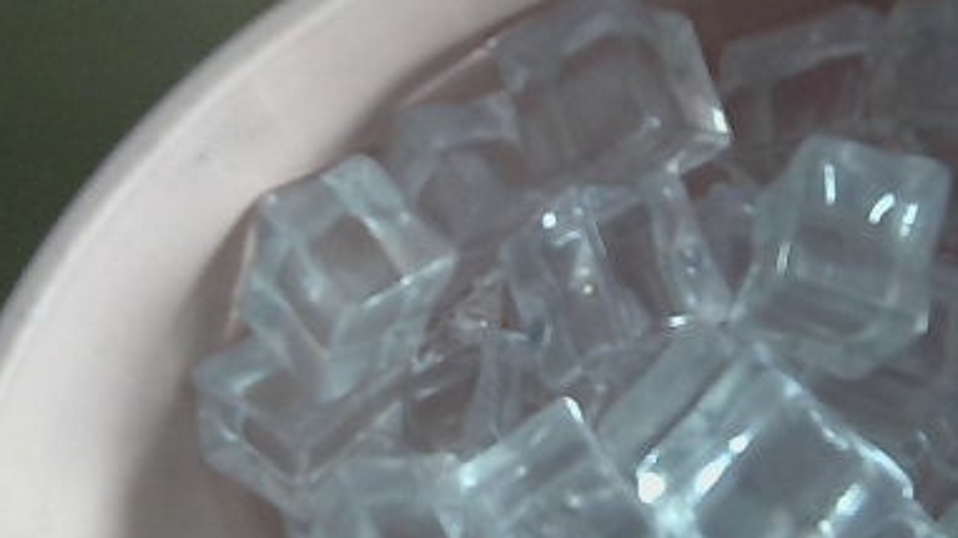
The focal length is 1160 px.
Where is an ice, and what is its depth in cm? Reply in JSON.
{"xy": [851, 219], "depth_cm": 15.5}
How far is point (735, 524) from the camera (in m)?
0.139
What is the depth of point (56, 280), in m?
0.118
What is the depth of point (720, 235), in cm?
16.2
